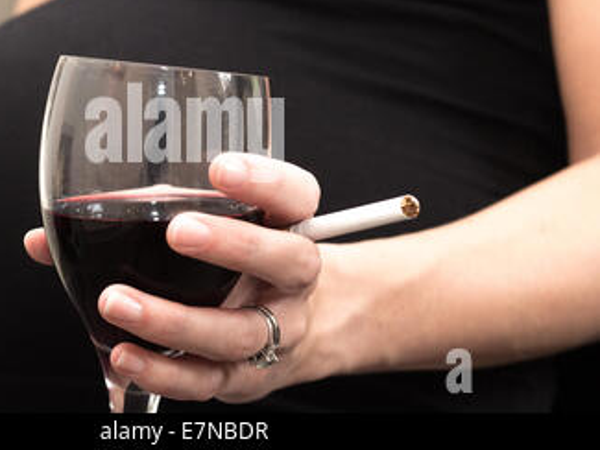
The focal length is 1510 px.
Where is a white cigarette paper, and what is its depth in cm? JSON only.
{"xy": [359, 218], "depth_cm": 51.2}
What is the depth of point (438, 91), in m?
0.729
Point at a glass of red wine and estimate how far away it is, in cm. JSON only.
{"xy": [141, 187], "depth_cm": 51.3}
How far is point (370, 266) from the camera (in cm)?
60.7
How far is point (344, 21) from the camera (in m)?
0.745
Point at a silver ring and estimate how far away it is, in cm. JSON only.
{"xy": [272, 340], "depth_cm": 54.0}
